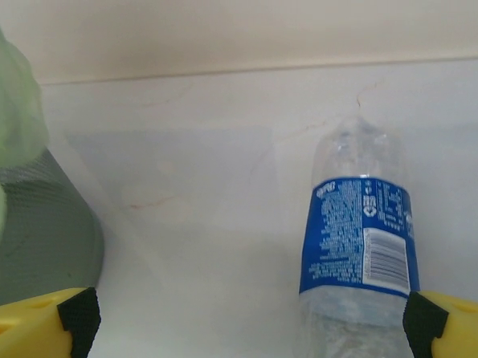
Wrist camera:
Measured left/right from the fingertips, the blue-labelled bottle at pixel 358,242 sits 2 inches right.
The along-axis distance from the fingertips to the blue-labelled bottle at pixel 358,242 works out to 3 inches.
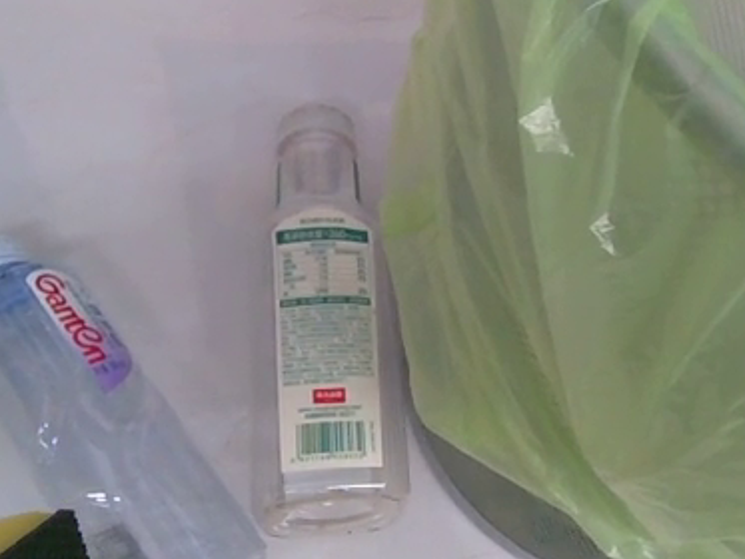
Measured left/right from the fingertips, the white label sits 2 inches left.
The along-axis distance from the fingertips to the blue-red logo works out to 8 inches.
